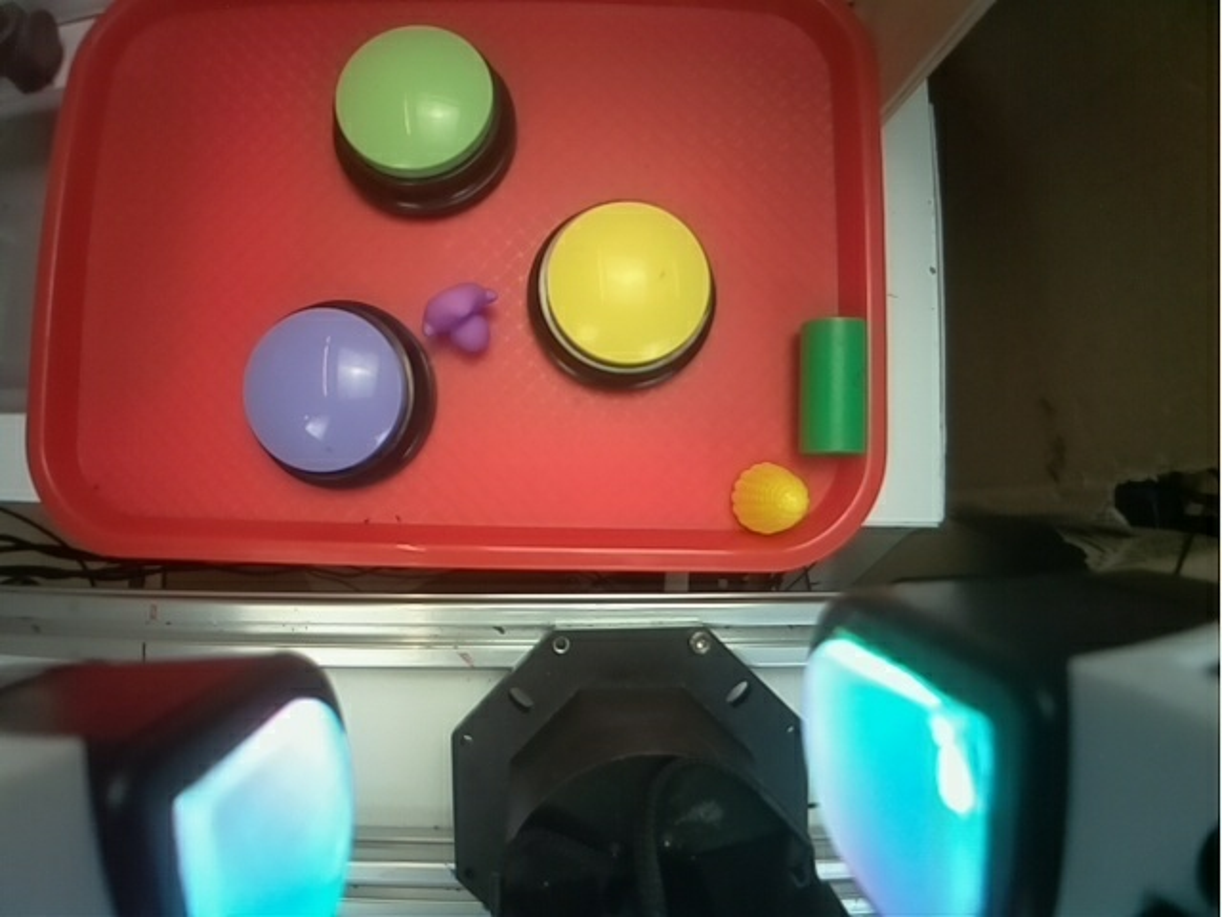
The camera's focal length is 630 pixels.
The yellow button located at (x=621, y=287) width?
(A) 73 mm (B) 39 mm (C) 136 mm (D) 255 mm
(A)
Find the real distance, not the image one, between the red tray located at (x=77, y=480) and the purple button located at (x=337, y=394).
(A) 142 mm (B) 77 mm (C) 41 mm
(A)
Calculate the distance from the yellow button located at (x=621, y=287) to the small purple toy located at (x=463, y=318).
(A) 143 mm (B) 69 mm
(B)
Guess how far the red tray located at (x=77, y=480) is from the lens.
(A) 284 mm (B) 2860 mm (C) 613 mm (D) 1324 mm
(A)
